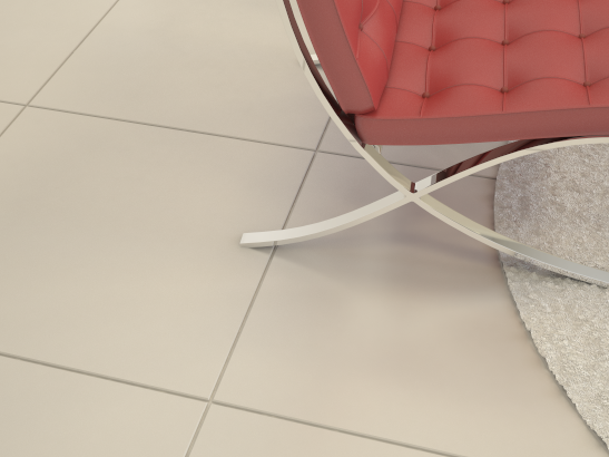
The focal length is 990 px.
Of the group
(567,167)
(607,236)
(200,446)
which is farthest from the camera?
(567,167)

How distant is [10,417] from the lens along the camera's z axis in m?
1.60

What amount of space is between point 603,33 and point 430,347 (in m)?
0.63

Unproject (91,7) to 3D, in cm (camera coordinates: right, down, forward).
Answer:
(-58, -60, 262)

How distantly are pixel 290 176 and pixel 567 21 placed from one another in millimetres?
637

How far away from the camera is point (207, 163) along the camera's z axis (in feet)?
6.88

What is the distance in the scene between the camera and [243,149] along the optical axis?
213cm

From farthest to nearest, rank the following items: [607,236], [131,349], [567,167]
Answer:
1. [567,167]
2. [607,236]
3. [131,349]

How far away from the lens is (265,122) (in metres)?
2.21

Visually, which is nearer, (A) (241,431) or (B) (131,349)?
(A) (241,431)

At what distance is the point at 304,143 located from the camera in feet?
7.06

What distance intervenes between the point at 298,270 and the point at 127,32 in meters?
0.99

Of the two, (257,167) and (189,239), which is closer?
(189,239)

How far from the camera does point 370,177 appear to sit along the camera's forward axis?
6.76 feet

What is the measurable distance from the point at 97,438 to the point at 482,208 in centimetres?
88

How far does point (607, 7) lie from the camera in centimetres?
181

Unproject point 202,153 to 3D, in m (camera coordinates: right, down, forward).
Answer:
(-0.22, -0.16, 2.13)

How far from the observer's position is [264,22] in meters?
2.55

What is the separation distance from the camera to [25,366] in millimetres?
1678

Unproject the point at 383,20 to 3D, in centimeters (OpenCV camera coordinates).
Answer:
(14, -37, 172)

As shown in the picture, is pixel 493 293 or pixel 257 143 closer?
pixel 493 293

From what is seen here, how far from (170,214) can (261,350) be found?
0.40 metres

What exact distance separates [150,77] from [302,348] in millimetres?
934
